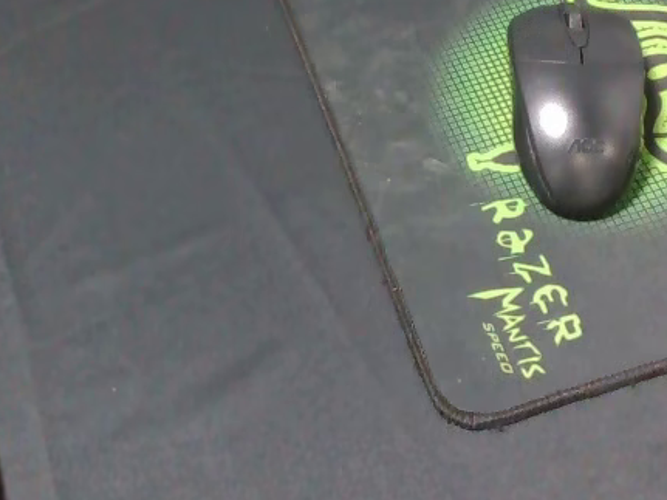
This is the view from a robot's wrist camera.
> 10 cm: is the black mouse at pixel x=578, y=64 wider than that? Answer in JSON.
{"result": false}
